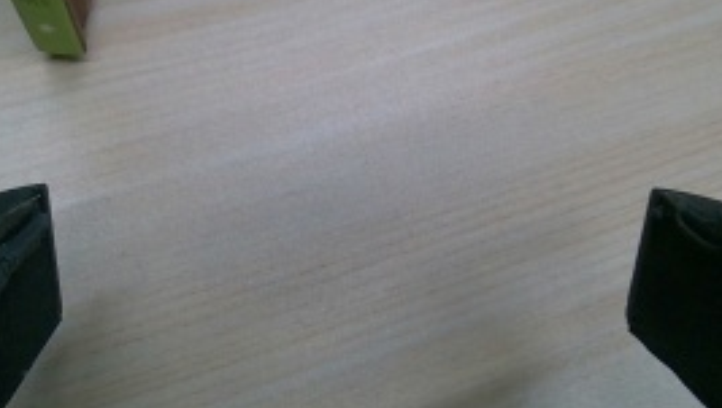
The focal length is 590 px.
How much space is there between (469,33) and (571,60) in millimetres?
26

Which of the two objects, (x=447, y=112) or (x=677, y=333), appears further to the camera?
(x=447, y=112)

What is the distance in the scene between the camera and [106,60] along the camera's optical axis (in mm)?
122

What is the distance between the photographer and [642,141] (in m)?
0.144

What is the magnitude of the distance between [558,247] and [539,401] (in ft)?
0.105

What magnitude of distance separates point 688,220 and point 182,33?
0.103 meters

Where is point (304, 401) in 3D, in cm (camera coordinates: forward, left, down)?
(10.4, 1.0, 3.5)

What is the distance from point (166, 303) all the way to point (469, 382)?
0.188ft

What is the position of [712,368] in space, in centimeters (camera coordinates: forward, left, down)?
(8.2, -4.5, 2.1)

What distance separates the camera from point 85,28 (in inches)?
4.65

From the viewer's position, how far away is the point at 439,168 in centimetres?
12.9

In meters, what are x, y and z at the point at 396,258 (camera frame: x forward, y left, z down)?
(0.119, -0.007, 0.011)

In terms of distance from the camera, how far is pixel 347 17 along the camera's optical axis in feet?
0.460

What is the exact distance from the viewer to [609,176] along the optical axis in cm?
13.8

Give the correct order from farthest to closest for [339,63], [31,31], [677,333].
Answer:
[339,63] → [31,31] → [677,333]

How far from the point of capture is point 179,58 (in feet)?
0.413

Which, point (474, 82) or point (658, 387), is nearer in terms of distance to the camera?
point (658, 387)

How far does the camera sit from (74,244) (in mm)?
105

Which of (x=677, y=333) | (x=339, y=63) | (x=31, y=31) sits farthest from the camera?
(x=339, y=63)

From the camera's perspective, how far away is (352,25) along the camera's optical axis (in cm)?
14.0

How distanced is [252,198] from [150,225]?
21 millimetres

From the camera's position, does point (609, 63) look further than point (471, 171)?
Yes

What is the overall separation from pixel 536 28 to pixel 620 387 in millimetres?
86
